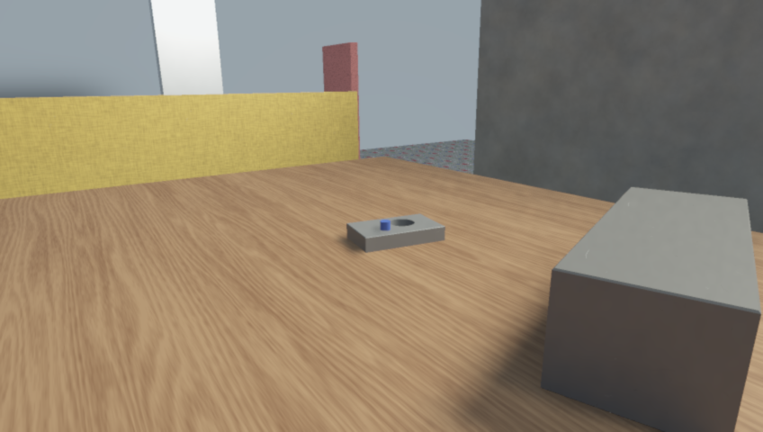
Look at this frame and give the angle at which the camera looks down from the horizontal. 16 deg
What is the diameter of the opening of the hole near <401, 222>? 2 centimeters
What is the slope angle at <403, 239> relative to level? 90 deg
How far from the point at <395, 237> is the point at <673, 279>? 22 centimeters
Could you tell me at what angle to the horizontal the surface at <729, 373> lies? 90 deg
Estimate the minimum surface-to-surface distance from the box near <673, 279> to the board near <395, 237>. 13 centimeters
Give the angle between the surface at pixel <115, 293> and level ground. 0 deg
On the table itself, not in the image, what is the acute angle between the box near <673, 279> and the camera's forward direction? 36 deg
